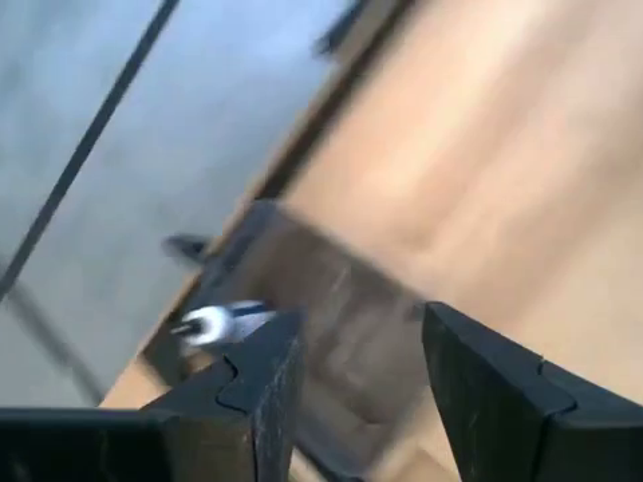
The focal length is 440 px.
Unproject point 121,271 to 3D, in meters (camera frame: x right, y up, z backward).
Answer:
(-0.712, -0.107, -1.521)

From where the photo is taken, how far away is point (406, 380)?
37.4cm

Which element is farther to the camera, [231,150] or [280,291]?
[231,150]

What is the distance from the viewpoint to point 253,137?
1.394 metres

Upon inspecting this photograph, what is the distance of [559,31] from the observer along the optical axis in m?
0.361

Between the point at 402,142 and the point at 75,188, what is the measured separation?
159.8cm

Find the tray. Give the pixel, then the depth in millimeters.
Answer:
(335,336), 397 millimeters

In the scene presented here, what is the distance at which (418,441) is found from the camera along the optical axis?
1.203ft

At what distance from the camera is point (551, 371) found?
2.72 inches

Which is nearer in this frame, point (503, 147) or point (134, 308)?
point (503, 147)

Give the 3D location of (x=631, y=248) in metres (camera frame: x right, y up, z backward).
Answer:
(0.234, -0.006, -0.330)

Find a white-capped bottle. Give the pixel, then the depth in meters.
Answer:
(221,322), 0.339 meters

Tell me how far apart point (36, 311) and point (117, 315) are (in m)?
0.402

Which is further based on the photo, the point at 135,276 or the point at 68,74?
the point at 68,74

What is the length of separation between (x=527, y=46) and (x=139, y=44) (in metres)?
1.585

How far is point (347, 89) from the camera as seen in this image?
416mm

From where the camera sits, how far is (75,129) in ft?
5.458

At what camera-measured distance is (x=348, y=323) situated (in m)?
0.394

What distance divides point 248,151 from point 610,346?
1.215 meters
